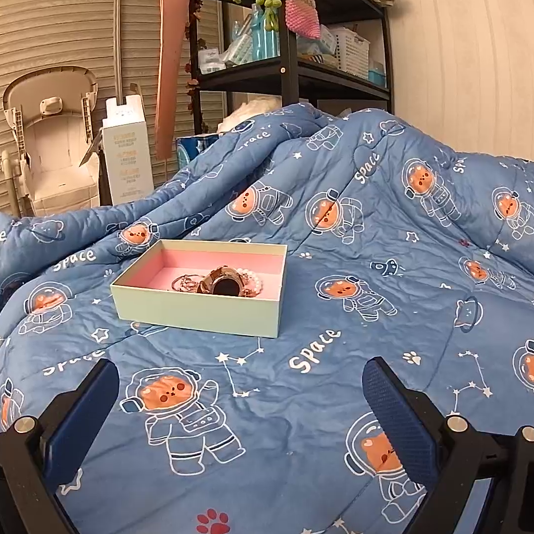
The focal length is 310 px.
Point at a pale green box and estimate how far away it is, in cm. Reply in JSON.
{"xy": [197, 312], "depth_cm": 33.0}
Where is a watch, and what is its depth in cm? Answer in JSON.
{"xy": [224, 286], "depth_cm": 37.6}
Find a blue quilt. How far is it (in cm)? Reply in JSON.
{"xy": [363, 338], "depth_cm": 30.9}
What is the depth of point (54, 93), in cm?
106.3
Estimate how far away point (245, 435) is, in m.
0.212
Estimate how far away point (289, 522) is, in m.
0.143
